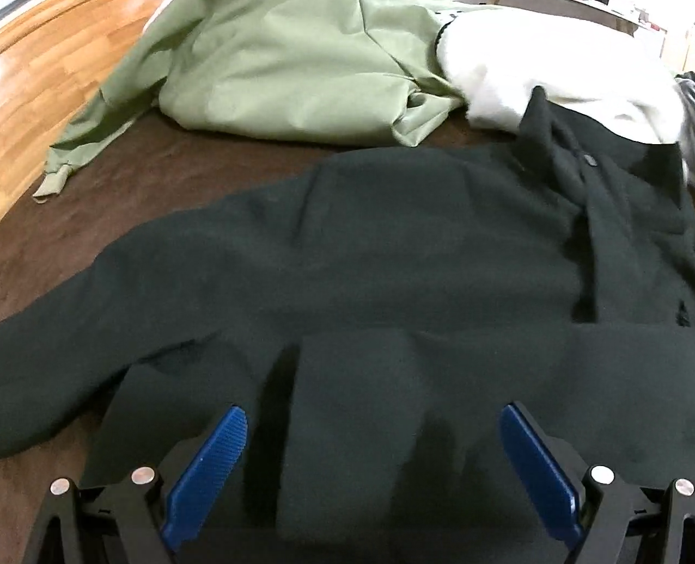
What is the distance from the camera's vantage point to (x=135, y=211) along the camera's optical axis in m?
0.317

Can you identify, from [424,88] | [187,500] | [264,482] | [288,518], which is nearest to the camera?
[187,500]

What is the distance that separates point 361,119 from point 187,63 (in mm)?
425

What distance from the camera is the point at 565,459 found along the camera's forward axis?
6.6 centimetres

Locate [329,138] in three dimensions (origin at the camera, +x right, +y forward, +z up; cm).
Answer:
(-2.0, 32.9, 15.0)

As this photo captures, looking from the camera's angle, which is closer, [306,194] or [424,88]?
[306,194]

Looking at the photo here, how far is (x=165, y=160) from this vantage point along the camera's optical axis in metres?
0.385

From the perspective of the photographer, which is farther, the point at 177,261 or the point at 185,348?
the point at 177,261

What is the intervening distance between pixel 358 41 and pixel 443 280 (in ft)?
1.322

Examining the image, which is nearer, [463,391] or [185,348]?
[463,391]

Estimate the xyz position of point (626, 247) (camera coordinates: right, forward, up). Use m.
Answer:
(0.207, 0.186, 0.032)

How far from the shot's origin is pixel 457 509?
0.321ft

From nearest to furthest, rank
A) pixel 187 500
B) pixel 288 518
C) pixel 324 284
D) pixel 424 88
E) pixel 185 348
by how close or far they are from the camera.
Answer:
pixel 187 500
pixel 288 518
pixel 185 348
pixel 324 284
pixel 424 88

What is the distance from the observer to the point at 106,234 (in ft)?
0.987

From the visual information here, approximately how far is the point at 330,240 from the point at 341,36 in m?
0.370

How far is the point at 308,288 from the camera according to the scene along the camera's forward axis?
0.192m

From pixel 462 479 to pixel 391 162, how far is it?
0.734ft

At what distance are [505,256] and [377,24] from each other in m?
0.433

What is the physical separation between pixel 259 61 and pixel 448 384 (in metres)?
0.460

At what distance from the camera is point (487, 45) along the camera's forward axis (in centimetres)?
34.3

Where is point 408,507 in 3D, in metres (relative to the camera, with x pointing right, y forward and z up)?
(0.021, 0.101, -0.082)

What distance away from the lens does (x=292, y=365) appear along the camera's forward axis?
0.159 meters

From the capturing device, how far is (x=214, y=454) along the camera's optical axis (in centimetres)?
8.3
